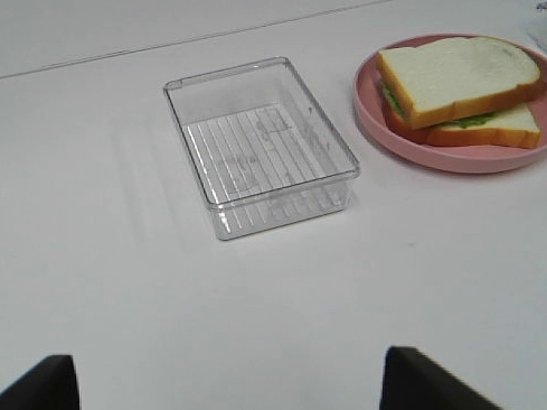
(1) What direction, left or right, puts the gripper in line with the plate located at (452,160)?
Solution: It's right for the plate located at (452,160).
